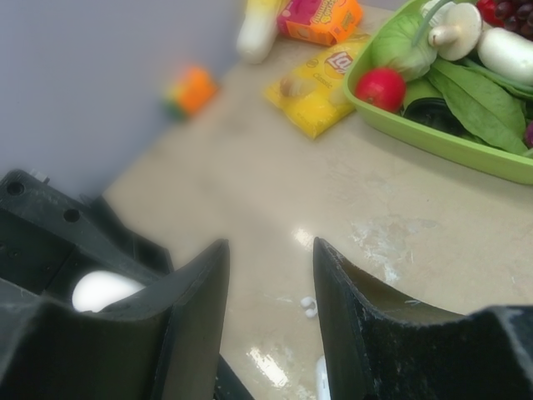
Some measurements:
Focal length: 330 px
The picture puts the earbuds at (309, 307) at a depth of 0.450m.
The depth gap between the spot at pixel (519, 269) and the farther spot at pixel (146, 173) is 0.313m.
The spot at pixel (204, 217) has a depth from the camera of 0.589m.
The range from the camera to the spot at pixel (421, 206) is 0.465m.
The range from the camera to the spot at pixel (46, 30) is 0.553m.
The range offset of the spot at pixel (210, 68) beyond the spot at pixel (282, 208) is 0.246m.
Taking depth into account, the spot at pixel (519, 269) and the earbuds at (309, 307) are 0.261m apart.
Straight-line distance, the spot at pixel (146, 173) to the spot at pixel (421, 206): 0.541m.
